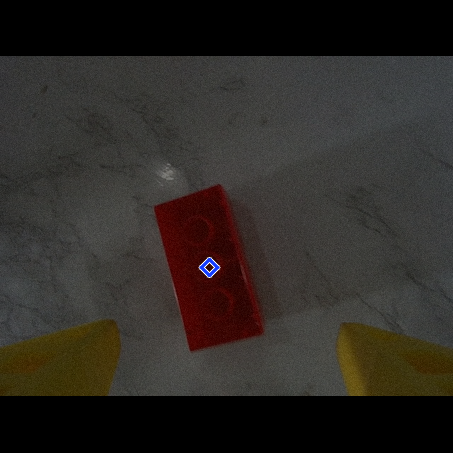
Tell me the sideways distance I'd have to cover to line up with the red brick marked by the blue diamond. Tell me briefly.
I'd say 8 mm to the left.
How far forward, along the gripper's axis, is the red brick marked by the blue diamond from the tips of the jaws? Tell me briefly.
The red brick marked by the blue diamond: 30 mm.
